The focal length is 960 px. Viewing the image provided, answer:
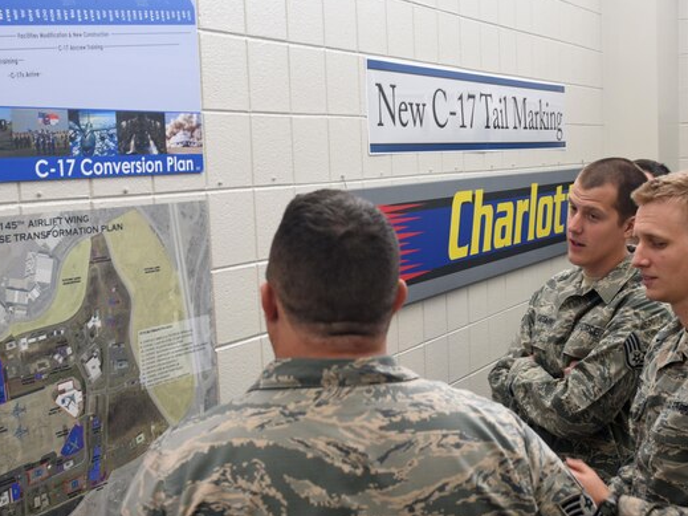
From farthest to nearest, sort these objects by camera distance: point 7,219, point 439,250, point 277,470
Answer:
point 439,250 > point 7,219 > point 277,470

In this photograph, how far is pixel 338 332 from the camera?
126 centimetres

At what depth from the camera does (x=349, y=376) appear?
1245 mm

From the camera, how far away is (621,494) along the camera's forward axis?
6.54 feet

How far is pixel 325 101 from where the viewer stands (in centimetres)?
288

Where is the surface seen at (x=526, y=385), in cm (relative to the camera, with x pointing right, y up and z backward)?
(49, -34, -254)

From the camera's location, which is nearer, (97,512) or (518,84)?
(97,512)

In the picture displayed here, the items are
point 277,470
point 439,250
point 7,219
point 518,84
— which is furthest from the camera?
point 518,84

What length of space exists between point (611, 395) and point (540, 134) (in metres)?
2.26

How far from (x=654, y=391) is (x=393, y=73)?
5.18 feet

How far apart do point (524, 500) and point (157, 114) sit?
135 centimetres

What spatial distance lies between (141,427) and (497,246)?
2.15 m

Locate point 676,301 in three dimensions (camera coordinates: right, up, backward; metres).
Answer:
(0.68, -0.09, -1.96)

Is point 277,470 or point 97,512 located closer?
point 277,470

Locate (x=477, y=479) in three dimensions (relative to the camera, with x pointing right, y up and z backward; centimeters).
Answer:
(17, -29, -124)

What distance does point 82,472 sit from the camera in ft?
6.77

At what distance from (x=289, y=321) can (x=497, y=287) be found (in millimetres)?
2857

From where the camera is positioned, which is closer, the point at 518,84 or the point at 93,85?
the point at 93,85

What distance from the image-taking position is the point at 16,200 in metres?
1.93

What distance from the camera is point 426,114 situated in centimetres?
342

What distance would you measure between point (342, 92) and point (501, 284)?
145cm

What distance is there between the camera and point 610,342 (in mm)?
2410

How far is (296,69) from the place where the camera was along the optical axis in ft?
9.02
